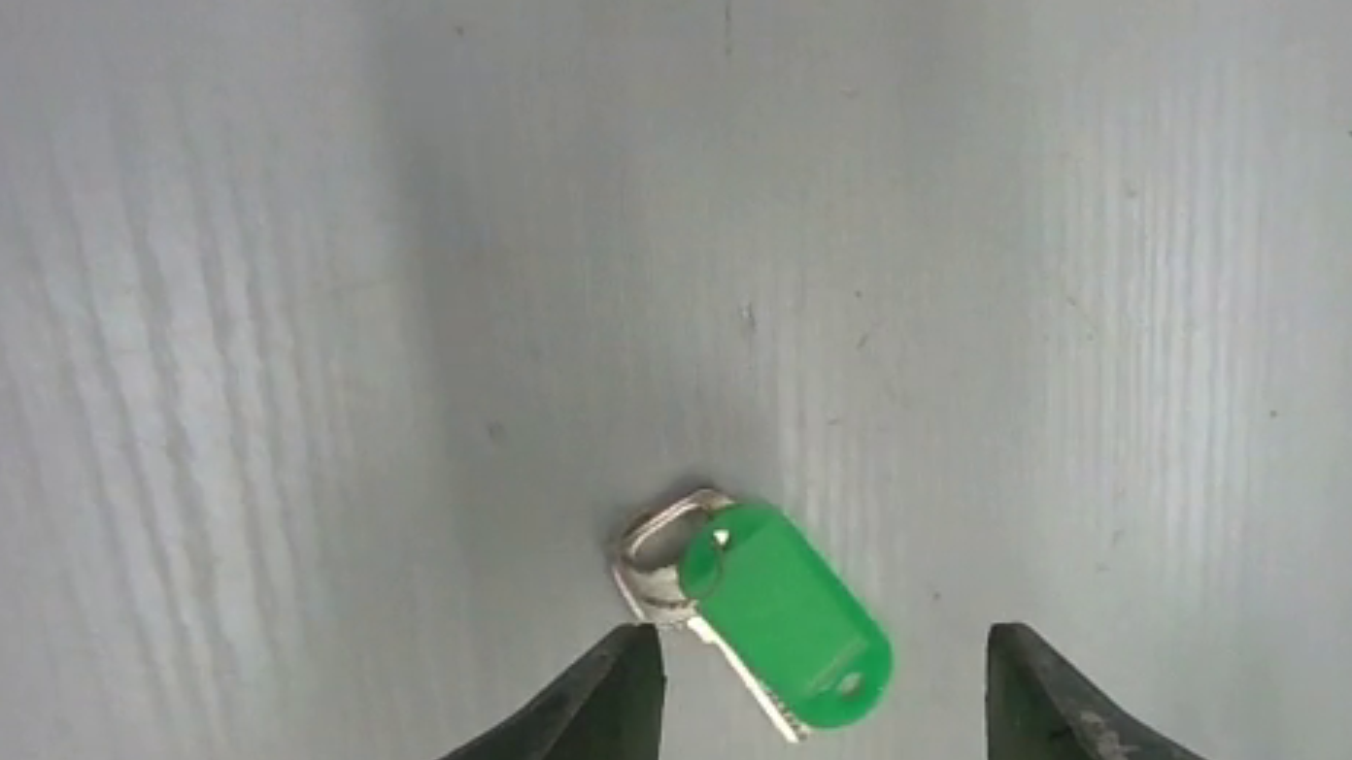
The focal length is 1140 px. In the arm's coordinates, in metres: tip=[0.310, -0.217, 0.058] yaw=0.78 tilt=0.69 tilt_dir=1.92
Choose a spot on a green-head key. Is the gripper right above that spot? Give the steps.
Green-head key: pixel (796, 615)
Going straight down, the gripper lands at: (737, 554)
Gap right in the picture: about 0.009 m
Gap up in the picture: about -0.012 m
Picture right, in the arm's axes = (cos(yaw), sin(yaw)) = (cos(0.78), sin(0.78)) = (0.711, 0.703)
Picture up, in the arm's axes = (-sin(yaw), cos(yaw)) = (-0.703, 0.711)
Move = gap right * picture right + gap up * picture up = 0.009 * (0.711, 0.703) + (-0.012) * (-0.703, 0.711) = (0.015, -0.002) m
New position = tip + move = (0.310, -0.217) + (0.015, -0.002) = (0.325, -0.219) m
Length of the move = sqrt(0.015^2 + (-0.002)^2) = 0.015 m
Lined up (within 0.02 m)? 0.015 < 0.02, so yes
